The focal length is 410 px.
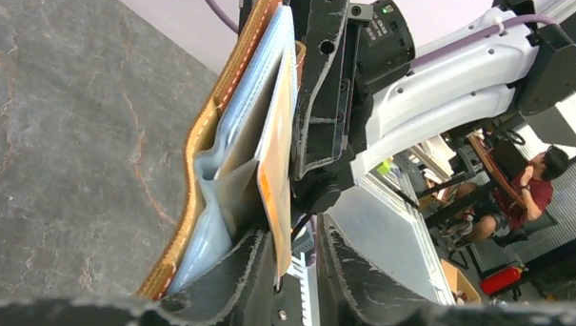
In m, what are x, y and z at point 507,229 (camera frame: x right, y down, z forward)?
(1.880, 0.565, 3.436)

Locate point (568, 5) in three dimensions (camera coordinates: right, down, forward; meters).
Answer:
(0.480, -0.269, 0.688)

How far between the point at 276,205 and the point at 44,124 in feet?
1.088

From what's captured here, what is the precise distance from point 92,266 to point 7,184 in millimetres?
90

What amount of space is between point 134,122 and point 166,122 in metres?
0.049

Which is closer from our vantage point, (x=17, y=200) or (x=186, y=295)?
(x=186, y=295)

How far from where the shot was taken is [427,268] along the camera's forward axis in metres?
0.847

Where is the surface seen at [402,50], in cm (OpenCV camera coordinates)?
(8.8, -8.7, 31.7)

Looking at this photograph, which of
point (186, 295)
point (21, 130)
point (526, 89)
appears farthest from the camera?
point (526, 89)

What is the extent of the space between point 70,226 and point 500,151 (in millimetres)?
3691

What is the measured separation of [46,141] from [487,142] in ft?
12.284

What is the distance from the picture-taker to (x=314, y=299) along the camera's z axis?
0.504 metres

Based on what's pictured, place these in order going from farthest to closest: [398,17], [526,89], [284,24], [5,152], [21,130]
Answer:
[526,89] → [21,130] → [5,152] → [398,17] → [284,24]

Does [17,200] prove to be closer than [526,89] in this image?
Yes

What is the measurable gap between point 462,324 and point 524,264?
4391 millimetres

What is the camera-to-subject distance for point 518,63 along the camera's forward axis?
0.388 metres

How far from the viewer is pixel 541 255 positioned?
142.88 inches

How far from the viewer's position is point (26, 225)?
31.1 centimetres

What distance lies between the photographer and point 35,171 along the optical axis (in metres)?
0.344

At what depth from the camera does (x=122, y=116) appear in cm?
46.1

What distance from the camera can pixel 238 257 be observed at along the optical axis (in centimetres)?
10.1

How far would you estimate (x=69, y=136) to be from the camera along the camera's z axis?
39.2cm
